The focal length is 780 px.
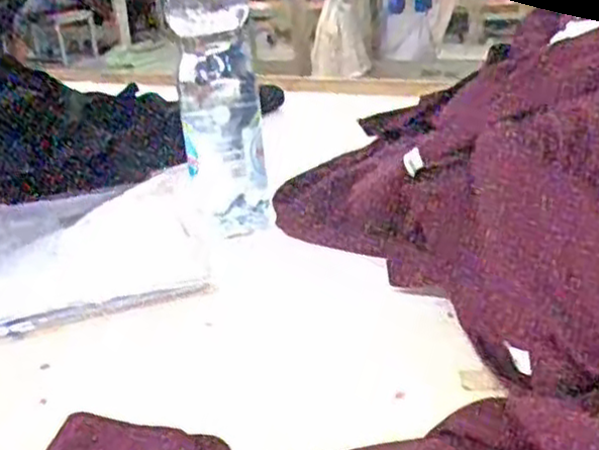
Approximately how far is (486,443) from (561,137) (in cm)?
26.8

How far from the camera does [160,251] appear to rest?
0.776 meters

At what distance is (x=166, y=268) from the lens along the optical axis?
2.453 ft

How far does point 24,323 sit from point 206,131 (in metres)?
0.267

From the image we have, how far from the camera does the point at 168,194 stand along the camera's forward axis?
910 millimetres

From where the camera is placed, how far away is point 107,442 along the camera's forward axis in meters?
0.479

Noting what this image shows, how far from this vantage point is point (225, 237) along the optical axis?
2.683 feet

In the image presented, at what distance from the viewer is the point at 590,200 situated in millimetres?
567

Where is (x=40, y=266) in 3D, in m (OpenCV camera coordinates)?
(-0.252, 0.041, 0.753)

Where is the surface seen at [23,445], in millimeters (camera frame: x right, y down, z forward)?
(-191, 152, 538)

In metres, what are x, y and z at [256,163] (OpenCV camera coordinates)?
(-0.046, -0.065, 0.826)

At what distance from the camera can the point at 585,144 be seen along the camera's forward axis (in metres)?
0.591

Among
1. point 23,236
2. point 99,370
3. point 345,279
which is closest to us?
point 99,370

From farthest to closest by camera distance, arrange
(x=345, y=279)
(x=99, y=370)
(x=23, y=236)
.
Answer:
(x=23, y=236) → (x=345, y=279) → (x=99, y=370)

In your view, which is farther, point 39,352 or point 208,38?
point 208,38

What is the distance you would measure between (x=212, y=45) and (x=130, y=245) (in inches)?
8.52

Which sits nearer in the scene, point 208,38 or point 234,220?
point 208,38

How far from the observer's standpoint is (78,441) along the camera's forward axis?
19.05 inches

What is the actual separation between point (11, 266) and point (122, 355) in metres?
0.195

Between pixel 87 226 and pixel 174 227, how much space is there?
0.095m

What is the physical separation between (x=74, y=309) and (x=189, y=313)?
0.330 feet

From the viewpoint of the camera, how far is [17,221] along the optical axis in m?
0.838

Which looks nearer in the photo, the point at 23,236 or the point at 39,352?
the point at 39,352
